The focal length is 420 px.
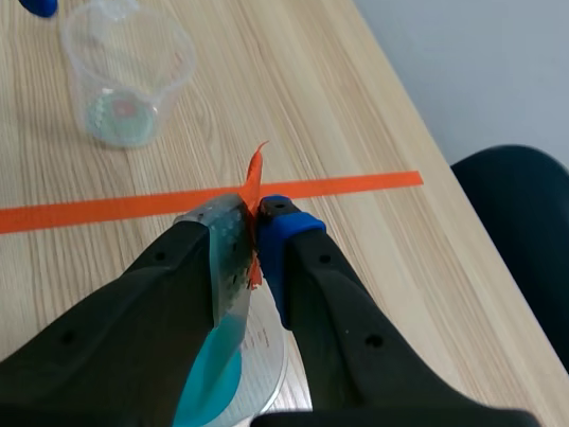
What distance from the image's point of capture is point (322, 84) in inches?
20.35

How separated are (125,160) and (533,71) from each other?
0.922 metres

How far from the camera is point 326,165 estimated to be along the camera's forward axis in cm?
45.0

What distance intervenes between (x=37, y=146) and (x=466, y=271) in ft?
1.442

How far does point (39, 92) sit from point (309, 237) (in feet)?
1.144

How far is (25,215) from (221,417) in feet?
0.654

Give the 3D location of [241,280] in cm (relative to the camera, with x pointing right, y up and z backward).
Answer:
(-1.3, -2.0, -12.9)

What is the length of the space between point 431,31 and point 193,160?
0.746 m

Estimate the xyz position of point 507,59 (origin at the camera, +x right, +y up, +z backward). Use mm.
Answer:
(497, 343, -896)

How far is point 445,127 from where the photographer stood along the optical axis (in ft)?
3.541

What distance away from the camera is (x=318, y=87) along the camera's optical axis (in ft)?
1.671

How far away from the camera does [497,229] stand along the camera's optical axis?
1.745 feet

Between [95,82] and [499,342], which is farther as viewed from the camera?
[499,342]

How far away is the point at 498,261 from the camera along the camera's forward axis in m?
0.493

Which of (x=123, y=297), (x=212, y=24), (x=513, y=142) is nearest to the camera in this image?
(x=123, y=297)

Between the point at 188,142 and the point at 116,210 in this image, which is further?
the point at 188,142

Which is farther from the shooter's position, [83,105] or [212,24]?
[212,24]

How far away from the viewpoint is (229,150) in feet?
1.332

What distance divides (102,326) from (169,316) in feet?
0.060

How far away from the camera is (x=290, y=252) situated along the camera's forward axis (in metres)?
0.103

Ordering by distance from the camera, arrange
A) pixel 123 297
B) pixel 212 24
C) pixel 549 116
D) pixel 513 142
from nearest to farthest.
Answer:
pixel 123 297, pixel 212 24, pixel 549 116, pixel 513 142

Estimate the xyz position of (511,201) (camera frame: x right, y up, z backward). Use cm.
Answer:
(29.1, 1.5, -52.2)

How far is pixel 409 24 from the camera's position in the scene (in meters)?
0.899
